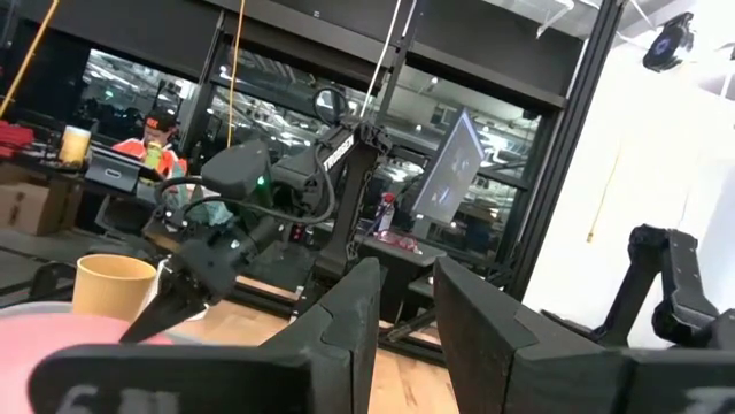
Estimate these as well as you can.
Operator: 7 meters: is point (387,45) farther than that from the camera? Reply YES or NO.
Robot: NO
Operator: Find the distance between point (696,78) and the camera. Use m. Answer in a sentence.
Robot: The distance from the camera to point (696,78) comes out to 2.79 meters.
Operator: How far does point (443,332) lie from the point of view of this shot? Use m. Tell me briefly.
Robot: In camera coordinates, point (443,332) has a depth of 0.09 meters.
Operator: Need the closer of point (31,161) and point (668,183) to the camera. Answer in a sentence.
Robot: Of point (31,161) and point (668,183), the camera is closer to point (31,161).
